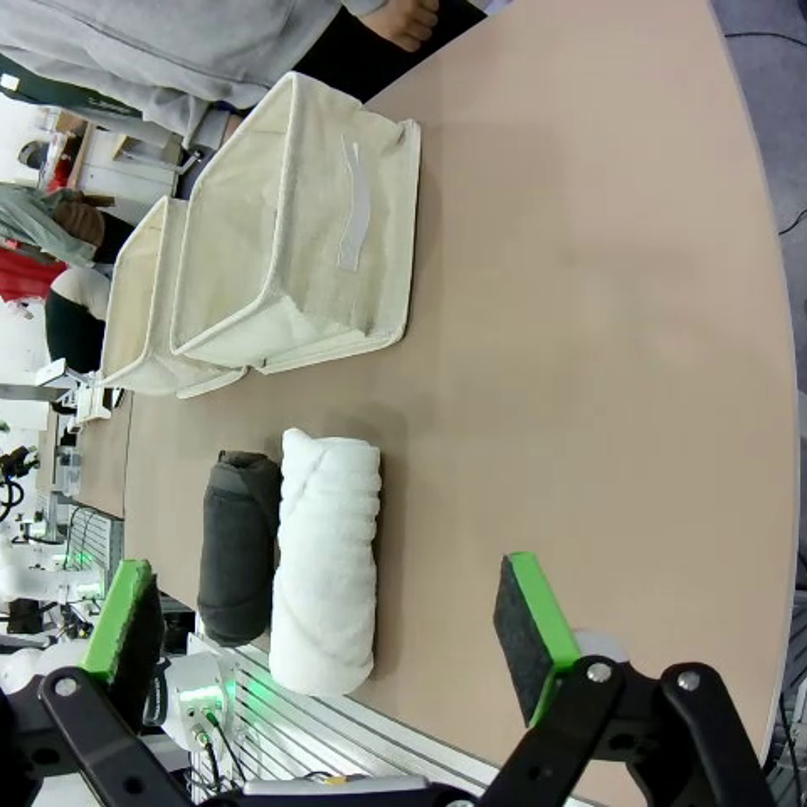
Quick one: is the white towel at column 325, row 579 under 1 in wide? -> No
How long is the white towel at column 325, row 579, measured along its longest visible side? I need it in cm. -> Roughly 20.6 cm
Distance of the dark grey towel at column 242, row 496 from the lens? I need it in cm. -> Roughly 61.3 cm
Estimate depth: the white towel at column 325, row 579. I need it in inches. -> Roughly 18.1 in
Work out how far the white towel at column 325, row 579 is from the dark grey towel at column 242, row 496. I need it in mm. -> Roughly 182 mm
